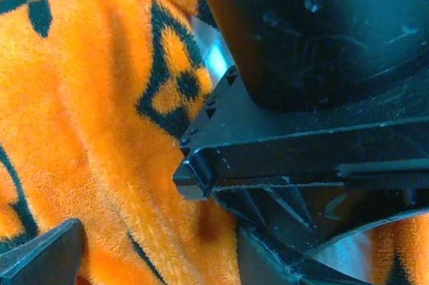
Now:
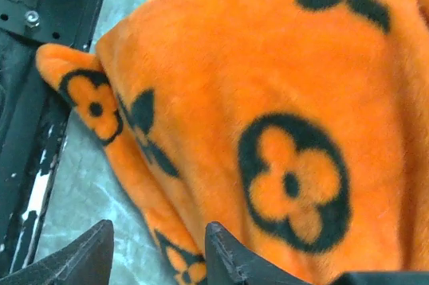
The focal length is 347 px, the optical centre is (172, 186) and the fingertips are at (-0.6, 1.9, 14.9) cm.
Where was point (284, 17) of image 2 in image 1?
out of view
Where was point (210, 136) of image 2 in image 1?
out of view
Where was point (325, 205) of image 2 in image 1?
[14, 203]
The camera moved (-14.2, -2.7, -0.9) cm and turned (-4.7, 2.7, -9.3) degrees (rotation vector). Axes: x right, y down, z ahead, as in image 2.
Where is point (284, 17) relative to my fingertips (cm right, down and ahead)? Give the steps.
Match in image 1: out of view, so can't triangulate
Estimated depth ≈ 15.8 cm
Right of the camera = (x - centre x) · depth / focal length = (284 - 172) · 15.8 / 347 = 5.1 cm
Down from the camera = (y - centre y) · depth / focal length = (17 - 186) · 15.8 / 347 = -7.7 cm
From the fingertips = (right, down, depth) - fingertips = (5.1, -7.7, 15.8) - (-0.6, 1.9, 14.9) = (5.7, -9.6, 0.9) cm
Between the fingers? no
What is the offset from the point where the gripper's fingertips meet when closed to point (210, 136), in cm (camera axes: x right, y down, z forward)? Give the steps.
Match in image 1: out of view, so can't triangulate
Estimated depth ≈ 16.2 cm
Right of the camera = (x - centre x) · depth / focal length = (210 - 172) · 16.2 / 347 = 1.8 cm
Down from the camera = (y - centre y) · depth / focal length = (136 - 186) · 16.2 / 347 = -2.3 cm
From the fingertips = (right, down, depth) - fingertips = (1.8, -2.3, 16.2) - (-0.6, 1.9, 14.9) = (2.4, -4.2, 1.3) cm
Between the fingers? no
